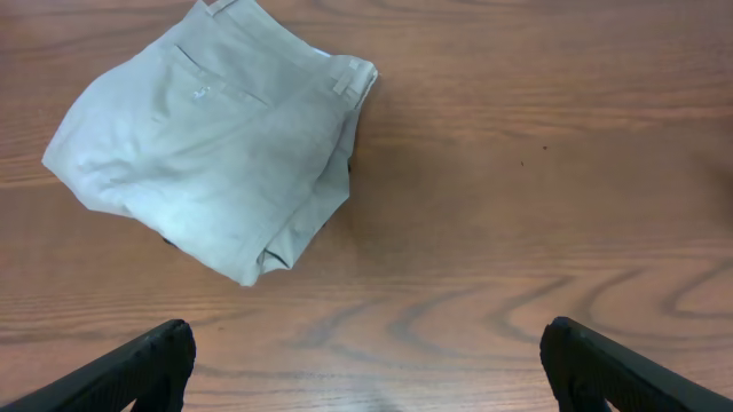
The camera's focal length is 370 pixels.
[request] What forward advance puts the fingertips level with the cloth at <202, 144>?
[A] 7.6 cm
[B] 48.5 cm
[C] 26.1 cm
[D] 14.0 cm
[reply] [C] 26.1 cm
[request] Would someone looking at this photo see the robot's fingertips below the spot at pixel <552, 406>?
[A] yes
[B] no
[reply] [B] no
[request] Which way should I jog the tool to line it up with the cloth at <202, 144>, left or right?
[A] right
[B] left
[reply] [B] left
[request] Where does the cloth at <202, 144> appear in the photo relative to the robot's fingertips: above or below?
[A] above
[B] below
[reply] [A] above
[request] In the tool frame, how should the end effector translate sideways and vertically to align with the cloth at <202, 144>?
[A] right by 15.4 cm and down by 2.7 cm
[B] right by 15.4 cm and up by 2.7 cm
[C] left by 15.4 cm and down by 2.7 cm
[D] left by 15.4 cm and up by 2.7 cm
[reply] [C] left by 15.4 cm and down by 2.7 cm
